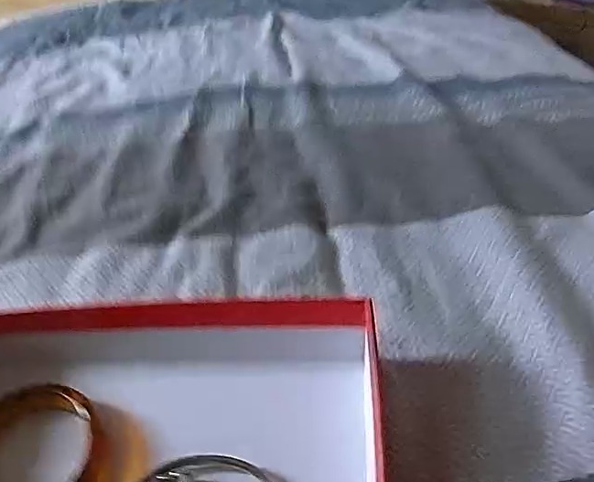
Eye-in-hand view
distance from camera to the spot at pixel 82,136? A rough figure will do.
49 cm

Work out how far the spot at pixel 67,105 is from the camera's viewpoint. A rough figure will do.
58 cm

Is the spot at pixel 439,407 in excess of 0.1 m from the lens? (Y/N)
Y

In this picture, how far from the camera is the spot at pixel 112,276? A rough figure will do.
32 cm

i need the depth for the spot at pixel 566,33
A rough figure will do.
141 cm

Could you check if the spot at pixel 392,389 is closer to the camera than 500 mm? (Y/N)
Y

